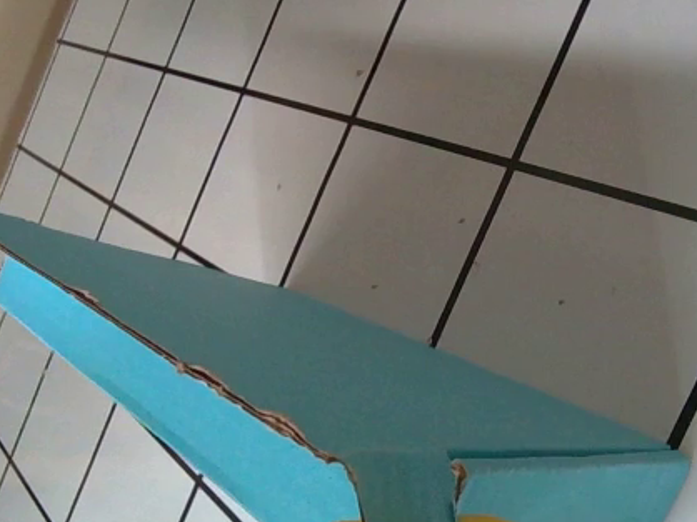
3D distance between point (x=356, y=127) and point (x=342, y=184): 2.9 centimetres.
camera-to-point (x=609, y=467) distance: 14.7 centimetres.
front-most of point (x=556, y=69), point (x=356, y=127): Point (x=556, y=69).
point (x=230, y=2) depth value: 43.8 centimetres.
camera range to point (x=342, y=184): 32.6 centimetres.
point (x=304, y=94) distance from lens: 36.4 centimetres.
